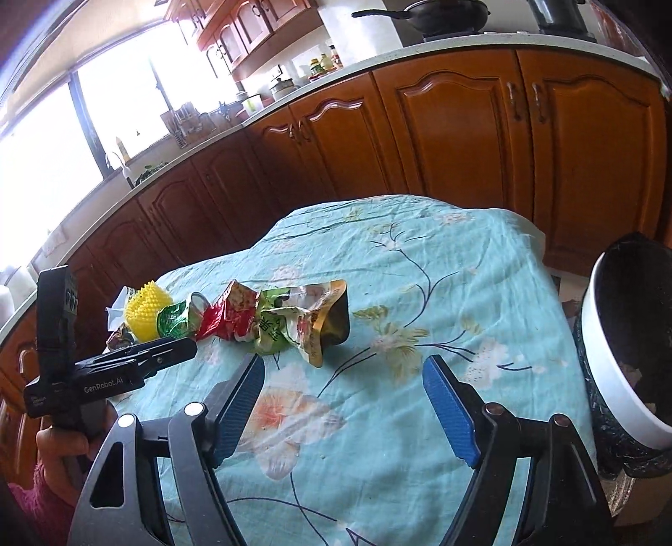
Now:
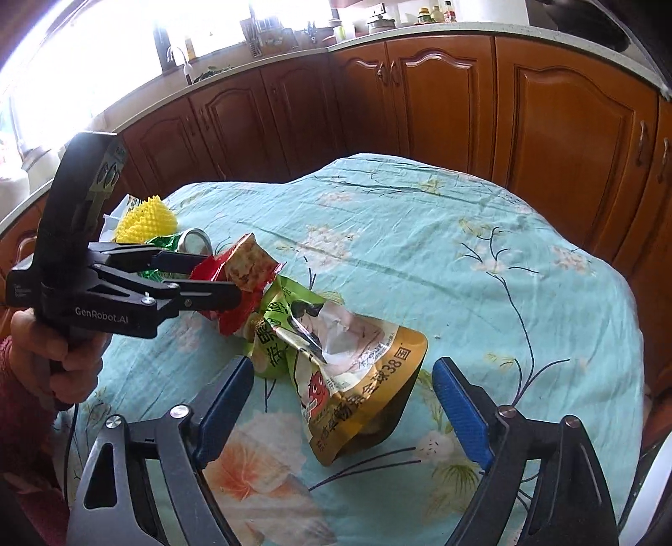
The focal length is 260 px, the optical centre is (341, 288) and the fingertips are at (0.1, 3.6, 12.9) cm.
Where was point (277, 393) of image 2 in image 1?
[283, 356]
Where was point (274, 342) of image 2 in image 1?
[270, 327]
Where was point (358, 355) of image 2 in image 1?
[315, 303]
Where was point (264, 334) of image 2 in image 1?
[264, 325]
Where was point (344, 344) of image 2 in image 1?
[308, 303]
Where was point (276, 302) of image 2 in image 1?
[266, 305]
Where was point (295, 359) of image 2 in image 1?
[286, 325]
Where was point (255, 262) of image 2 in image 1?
[244, 293]
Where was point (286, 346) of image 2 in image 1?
[278, 325]
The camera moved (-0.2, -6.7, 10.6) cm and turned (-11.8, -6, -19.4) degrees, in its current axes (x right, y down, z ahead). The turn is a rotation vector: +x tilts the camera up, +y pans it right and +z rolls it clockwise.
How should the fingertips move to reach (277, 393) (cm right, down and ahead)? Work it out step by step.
Same point in image 1: (283, 356)
Lens distortion: small
Without the rotation = (283, 356) rotated by (11.8, 6, 19.4) degrees = (302, 284)
Disparity in y = 284 − 393 = -109 px
Pixels from centre = 284 − 288 = -4 px
Depth = (focal length × move down − pixels from centre × move ahead) / disparity = (260 × (-6.7) − (-4) × 10.6) / (-109) = (-1742 − (-42.4)) / (-109) = -1699.6 / (-109) = 15.6 cm
Right of the camera ≈ -4.2 cm
Down from the camera ≈ 6.9 cm
From the fingertips = (right, down, depth) − fingertips = (-4.2, 6.9, 15.6) − (0.1, 3.6, 12.9) = (-4.3, 3.3, 2.7) cm
If I closed now, would that point be between the fingertips? no
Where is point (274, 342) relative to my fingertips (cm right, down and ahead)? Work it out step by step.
Same point in image 1: (270, 327)
Lens distortion: small
Without the rotation = (270, 327) rotated by (11.8, 6, 19.4) degrees = (298, 253)
Disparity in y = 253 − 342 = -89 px
Pixels from centre = 253 − 288 = -35 px
Depth = (focal length × move down − pixels from centre × move ahead) / disparity = (260 × (-6.7) − (-35) × 10.6) / (-89) = (-1742 − (-371)) / (-89) = -1371 / (-89) = 15.4 cm
Right of the camera ≈ -4.1 cm
Down from the camera ≈ 3.3 cm
From the fingertips = (right, down, depth) − fingertips = (-4.1, 3.3, 15.4) − (0.1, 3.6, 12.9) = (-4.2, -0.3, 2.5) cm
If I closed now, would that point be between the fingertips? no
